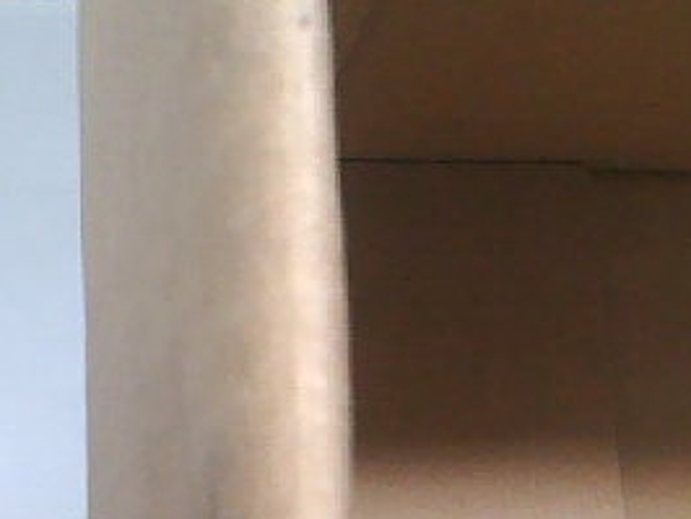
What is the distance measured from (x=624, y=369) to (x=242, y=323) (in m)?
0.274

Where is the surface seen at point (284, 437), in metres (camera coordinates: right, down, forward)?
(-0.005, 0.013, 0.095)

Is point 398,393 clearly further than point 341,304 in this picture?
Yes

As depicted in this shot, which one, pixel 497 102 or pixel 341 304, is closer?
pixel 341 304

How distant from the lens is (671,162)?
1.253ft

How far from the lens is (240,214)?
106mm

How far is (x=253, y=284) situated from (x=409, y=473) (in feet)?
0.779

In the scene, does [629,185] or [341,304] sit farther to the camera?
[629,185]

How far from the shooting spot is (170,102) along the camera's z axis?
134mm

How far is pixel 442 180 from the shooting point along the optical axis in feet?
1.200

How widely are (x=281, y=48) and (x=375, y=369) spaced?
0.242 meters

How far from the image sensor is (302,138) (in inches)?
3.99

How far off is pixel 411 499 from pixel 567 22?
12.4 centimetres

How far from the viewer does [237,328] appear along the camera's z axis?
0.105 m

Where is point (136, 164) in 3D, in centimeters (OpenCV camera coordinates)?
(-2.7, -1.2, 16.7)

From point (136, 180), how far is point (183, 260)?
43mm

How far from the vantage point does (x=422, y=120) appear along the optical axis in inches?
13.17

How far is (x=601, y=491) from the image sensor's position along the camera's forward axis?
0.346 m

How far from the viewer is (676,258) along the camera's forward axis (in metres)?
0.381

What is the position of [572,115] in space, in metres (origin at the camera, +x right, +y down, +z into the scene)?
(0.058, -0.037, 0.340)

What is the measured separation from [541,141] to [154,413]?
228 mm
